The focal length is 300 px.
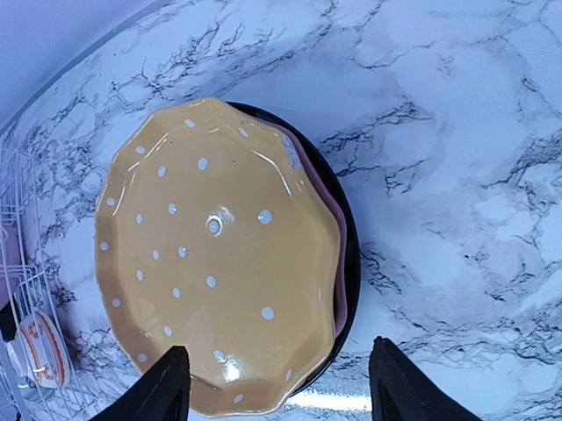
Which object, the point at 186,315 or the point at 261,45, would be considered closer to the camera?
the point at 186,315

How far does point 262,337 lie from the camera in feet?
0.502

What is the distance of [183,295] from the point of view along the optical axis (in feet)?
0.594

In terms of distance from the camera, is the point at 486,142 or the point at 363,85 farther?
the point at 363,85

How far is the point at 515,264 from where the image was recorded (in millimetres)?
141

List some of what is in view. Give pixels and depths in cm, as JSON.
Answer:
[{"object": "yellow plate", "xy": [215, 254], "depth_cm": 16.9}]

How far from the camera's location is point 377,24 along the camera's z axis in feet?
0.579

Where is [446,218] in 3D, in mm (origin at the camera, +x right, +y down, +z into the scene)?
(103, 6, 161)

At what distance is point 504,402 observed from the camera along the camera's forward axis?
0.135 m

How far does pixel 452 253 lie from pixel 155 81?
0.930 ft

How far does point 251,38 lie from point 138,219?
16.6 cm

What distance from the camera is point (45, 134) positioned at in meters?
0.359

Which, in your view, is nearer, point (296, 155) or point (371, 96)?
point (296, 155)

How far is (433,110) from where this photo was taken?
0.164 m

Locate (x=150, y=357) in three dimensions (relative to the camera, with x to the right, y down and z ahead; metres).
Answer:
(-0.091, 0.110, 0.191)

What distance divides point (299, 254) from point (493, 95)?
6.19 inches

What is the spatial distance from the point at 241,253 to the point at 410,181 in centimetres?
10.8

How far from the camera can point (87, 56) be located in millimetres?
320
